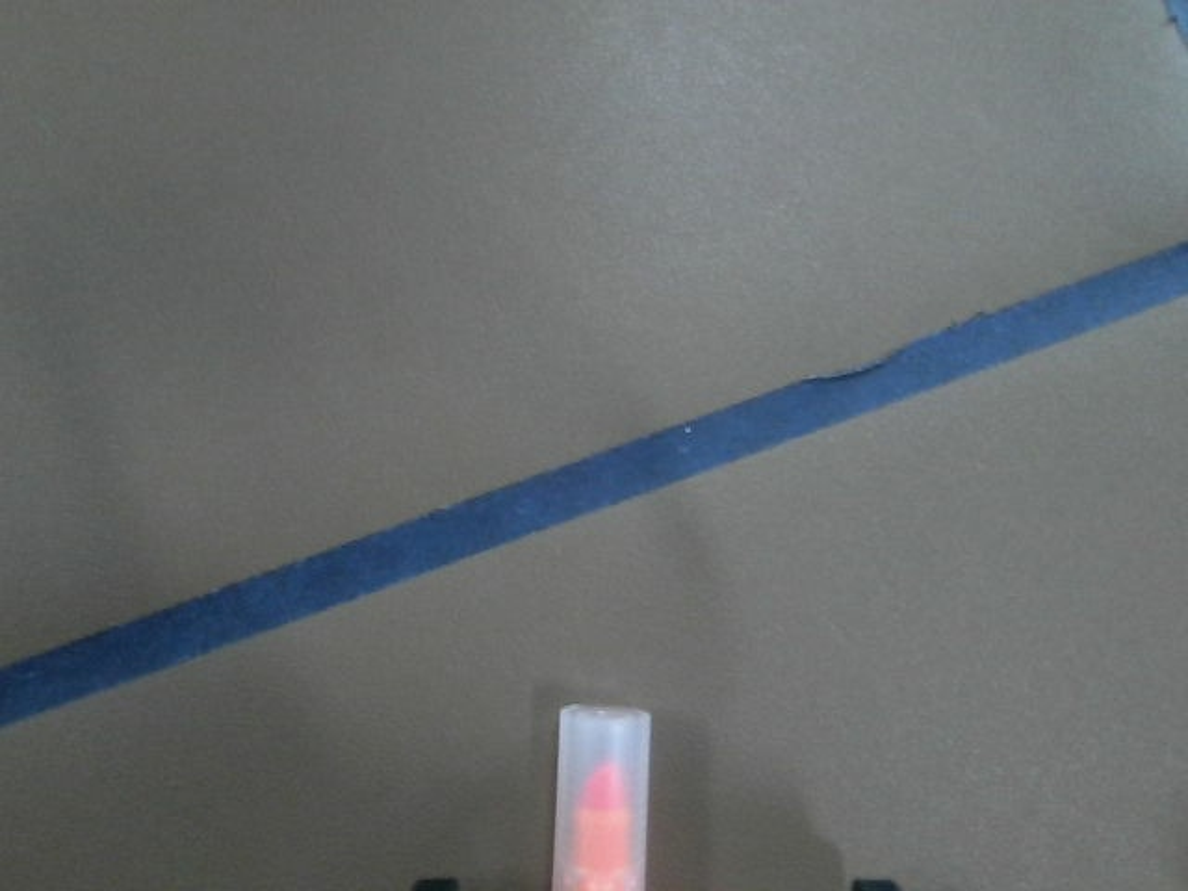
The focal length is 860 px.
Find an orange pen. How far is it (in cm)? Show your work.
Position in the image: (600, 845)
Endpoints: (557, 797), (646, 800)
Size in pixels = sqrt((646 - 557)**2 + (800 - 797)**2) = 89 px
Physical size ~ 1.5 cm
Depth = focal length * physical size / size in pixels = 860 * 1.5 / 89 = 14.5 cm
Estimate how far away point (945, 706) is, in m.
0.158
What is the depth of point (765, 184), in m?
0.171
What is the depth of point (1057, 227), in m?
0.173
